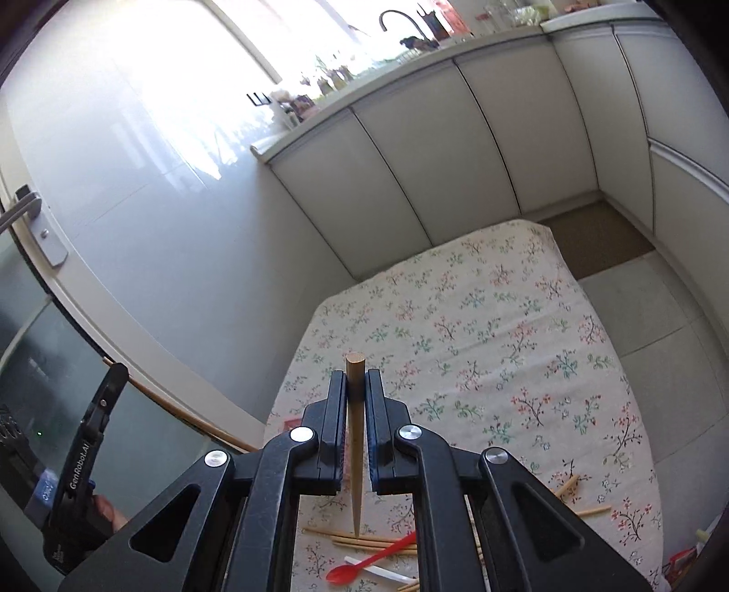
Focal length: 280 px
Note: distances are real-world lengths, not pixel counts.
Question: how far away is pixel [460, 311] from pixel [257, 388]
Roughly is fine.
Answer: 0.54 m

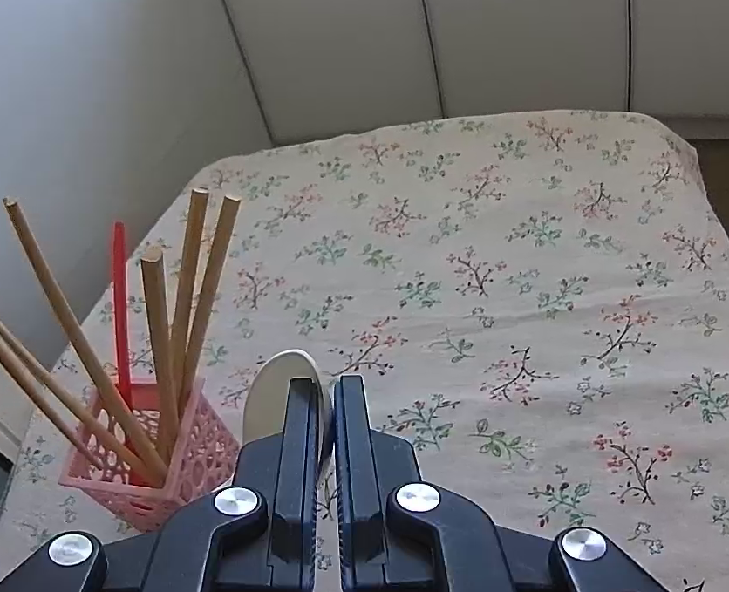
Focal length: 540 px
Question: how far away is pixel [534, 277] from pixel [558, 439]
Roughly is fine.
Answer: 0.15 m

